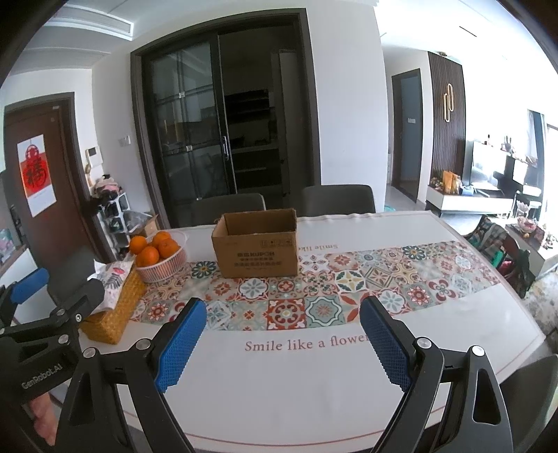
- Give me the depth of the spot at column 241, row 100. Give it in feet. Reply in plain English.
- The camera is 10.1 feet from the spot at column 241, row 100.
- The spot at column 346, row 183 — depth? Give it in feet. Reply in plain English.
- Its depth is about 5.6 feet.
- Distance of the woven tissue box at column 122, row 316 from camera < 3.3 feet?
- Yes.
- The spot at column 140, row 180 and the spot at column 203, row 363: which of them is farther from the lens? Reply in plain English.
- The spot at column 140, row 180.
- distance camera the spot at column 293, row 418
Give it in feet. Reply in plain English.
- It's roughly 0.9 feet from the lens.
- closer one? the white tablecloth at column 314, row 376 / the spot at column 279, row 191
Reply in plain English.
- Looks like the white tablecloth at column 314, row 376.
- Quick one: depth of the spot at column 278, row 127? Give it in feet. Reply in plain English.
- It's about 5.6 feet away.
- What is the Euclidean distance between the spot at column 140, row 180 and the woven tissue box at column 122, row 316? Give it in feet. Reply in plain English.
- Estimated: 5.5 feet.
